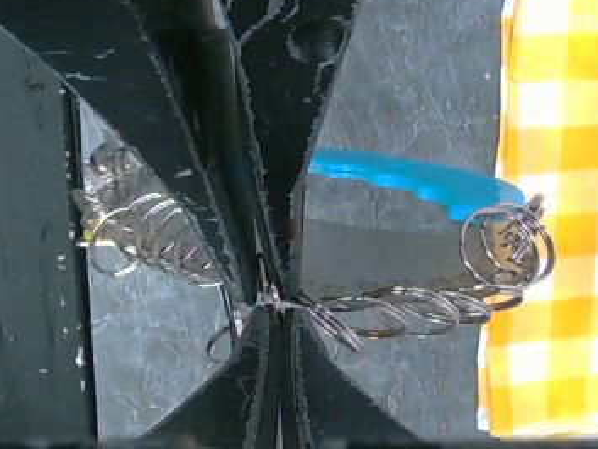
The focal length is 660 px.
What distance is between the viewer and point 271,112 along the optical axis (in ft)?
0.32

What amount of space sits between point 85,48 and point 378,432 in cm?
6.0

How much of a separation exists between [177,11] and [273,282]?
0.07 metres

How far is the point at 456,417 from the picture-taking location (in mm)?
405

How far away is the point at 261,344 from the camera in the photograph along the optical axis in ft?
0.40

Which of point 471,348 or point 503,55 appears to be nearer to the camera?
point 503,55

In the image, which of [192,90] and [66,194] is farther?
[66,194]

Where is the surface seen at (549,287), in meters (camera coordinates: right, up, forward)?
(0.145, -0.036, 0.384)

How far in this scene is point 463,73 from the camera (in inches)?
14.13

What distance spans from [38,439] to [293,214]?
0.33m

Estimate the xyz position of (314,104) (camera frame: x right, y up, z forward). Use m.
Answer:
(0.002, 0.018, 0.099)

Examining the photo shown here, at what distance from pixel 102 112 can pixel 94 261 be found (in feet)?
0.93

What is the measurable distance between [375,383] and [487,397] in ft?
0.22

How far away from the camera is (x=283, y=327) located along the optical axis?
136mm

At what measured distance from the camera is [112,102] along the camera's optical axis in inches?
3.68

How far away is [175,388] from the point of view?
386 millimetres

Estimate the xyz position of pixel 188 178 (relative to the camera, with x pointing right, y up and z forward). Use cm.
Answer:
(-1.8, 0.8, 11.1)

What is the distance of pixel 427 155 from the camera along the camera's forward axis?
368mm

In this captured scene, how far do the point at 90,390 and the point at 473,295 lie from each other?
0.28 meters

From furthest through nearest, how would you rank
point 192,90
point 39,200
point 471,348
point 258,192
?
point 471,348 > point 39,200 > point 258,192 > point 192,90

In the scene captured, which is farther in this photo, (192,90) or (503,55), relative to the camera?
(503,55)

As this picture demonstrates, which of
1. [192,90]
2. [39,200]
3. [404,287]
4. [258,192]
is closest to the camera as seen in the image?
[192,90]

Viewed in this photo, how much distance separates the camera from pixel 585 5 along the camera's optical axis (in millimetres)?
348
